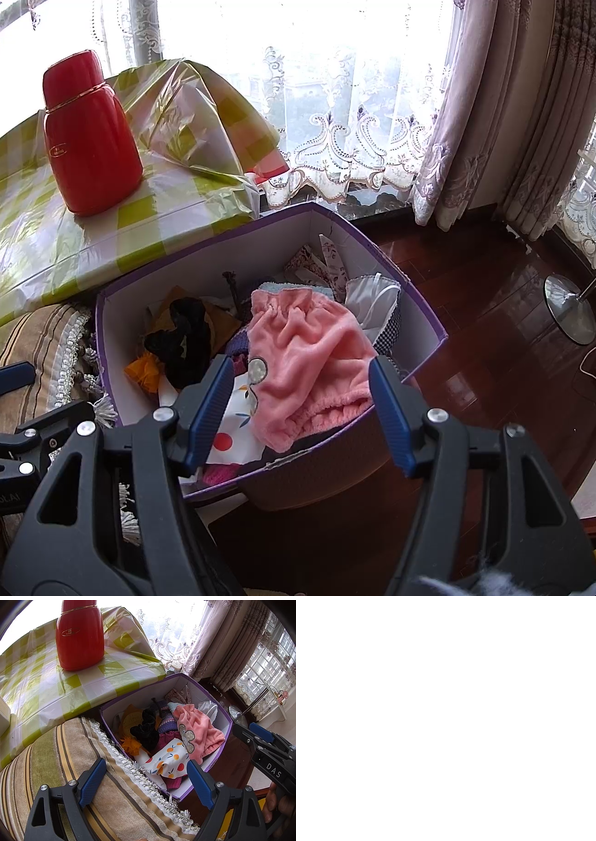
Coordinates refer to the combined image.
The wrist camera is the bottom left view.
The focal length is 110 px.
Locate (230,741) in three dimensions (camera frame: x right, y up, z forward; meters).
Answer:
(0.950, -0.155, 1.031)

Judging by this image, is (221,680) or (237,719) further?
(221,680)

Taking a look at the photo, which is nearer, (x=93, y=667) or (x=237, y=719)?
(x=93, y=667)

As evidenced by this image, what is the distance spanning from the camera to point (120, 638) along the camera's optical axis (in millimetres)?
279

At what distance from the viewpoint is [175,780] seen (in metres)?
0.23

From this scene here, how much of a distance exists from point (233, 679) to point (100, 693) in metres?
1.69

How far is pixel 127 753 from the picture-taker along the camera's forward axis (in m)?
0.24

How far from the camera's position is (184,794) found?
0.17 m

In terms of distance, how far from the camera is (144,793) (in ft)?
0.32

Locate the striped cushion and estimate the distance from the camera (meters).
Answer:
[77,767], 0.094 meters

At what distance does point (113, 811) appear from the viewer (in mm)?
71

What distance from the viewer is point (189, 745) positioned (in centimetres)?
24.4

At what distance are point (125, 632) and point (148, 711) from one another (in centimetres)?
27.8

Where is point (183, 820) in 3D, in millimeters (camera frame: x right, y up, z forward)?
(36, -90, 80)

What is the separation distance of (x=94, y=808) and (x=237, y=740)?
1.51 metres

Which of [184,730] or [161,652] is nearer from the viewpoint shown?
[184,730]

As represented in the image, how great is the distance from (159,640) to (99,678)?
2.665 ft

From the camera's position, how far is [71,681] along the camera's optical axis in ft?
0.68
